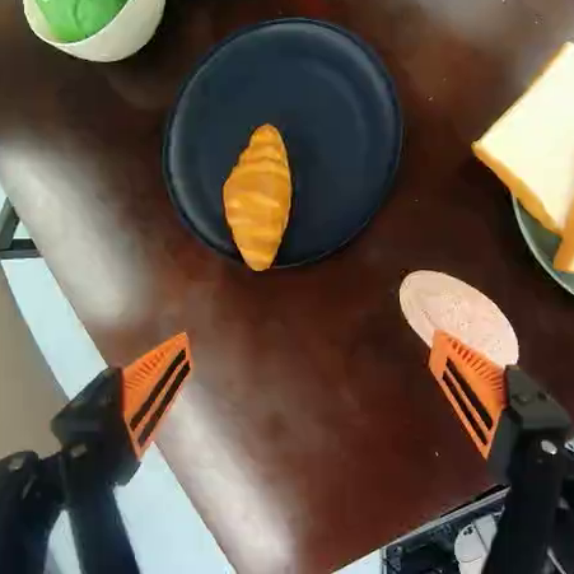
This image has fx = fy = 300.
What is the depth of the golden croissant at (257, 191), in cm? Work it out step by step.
Physical size ≈ 13.9 cm
Edges: (257, 129), (257, 270)
Size in pixels = 270 - 129 = 141 px
Distance from the camera = focal length · physical size / size in pixels = 300 · 13.9 / 141 = 29.6 cm
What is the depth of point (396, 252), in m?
0.308
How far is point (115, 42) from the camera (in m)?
0.324
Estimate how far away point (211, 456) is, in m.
0.349
